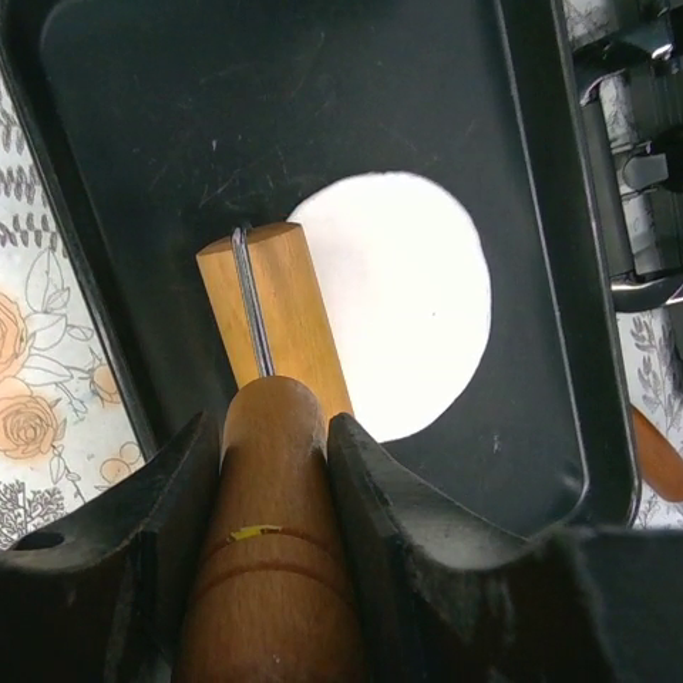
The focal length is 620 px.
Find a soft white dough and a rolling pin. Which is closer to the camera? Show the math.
Soft white dough: pixel (389, 228), depth ≈ 27.7 cm
Rolling pin: pixel (272, 612), depth ≈ 8.2 cm
Depths: 8.2 < 27.7
Answer: rolling pin
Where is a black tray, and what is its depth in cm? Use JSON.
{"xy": [205, 106], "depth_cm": 25.3}
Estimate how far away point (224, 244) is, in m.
0.22
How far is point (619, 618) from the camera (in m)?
0.03
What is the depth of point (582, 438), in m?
0.35
